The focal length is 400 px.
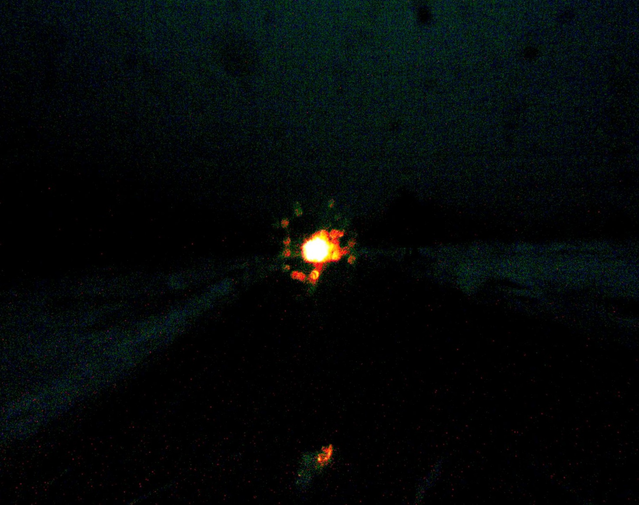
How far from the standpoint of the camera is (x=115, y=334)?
10.1 metres

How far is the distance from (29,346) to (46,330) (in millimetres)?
2653

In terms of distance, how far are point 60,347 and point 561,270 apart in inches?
847

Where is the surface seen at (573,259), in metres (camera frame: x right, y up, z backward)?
(16.83, -0.45, -26.97)

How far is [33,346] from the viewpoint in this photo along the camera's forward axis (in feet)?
30.9

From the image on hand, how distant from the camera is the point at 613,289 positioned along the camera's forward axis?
13.1 metres

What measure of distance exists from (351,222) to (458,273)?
39270mm

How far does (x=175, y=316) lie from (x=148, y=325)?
1.06m

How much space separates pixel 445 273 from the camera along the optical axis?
2357 centimetres

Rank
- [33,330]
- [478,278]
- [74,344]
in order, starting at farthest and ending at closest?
[478,278] > [33,330] > [74,344]

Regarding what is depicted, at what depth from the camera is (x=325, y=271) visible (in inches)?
993

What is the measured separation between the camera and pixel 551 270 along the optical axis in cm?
2094

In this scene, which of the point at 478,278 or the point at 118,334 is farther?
the point at 478,278

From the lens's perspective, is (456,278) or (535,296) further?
(456,278)

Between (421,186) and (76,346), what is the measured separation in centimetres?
2502

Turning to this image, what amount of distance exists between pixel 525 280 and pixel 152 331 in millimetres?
14784

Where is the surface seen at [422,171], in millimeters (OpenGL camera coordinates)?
(7436, 5845, -29126)

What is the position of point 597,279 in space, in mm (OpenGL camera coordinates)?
(10849, -1066, -15891)

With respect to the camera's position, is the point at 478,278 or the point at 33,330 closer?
the point at 33,330

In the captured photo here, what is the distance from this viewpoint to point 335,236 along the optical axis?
6207 cm

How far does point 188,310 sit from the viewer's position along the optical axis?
12495mm

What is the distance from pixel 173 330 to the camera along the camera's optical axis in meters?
9.77

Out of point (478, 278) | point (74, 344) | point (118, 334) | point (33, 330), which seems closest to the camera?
point (74, 344)
